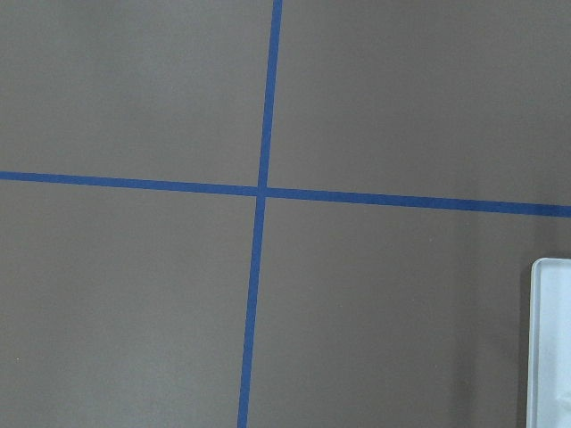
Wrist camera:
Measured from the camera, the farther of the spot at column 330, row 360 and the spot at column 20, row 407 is the spot at column 20, row 407.
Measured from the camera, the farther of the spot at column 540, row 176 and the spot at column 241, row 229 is the spot at column 241, row 229.
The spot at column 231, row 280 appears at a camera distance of 0.431 m.
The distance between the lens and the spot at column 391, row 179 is 0.396 m.
